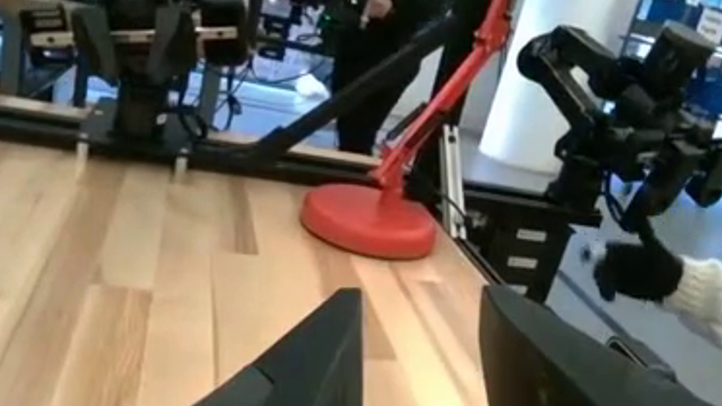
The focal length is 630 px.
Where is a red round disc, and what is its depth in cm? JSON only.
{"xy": [377, 226], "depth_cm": 64.0}
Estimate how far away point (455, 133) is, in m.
0.810
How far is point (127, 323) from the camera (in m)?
0.425
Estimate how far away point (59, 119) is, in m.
0.739
